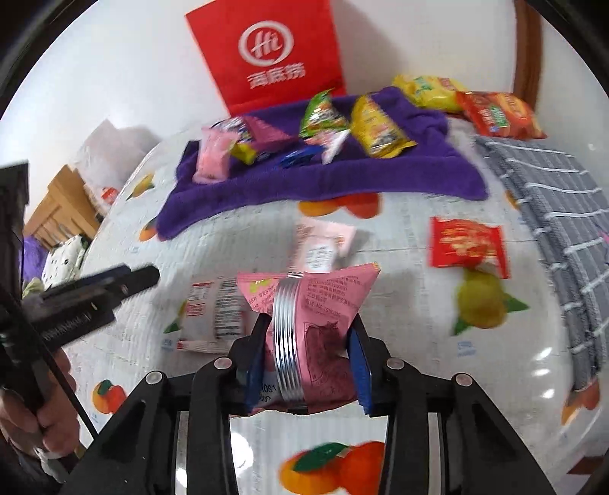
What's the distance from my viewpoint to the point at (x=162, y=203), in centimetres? Around 30.4 centimetres
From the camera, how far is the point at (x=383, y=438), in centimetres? Around 11.4 centimetres
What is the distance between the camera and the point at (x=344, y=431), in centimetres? Around 12.1 centimetres
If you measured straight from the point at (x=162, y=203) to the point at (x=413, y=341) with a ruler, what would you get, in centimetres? Around 37.0 centimetres
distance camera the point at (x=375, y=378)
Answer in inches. Around 2.7 inches
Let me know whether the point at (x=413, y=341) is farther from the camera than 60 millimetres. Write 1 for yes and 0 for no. 1
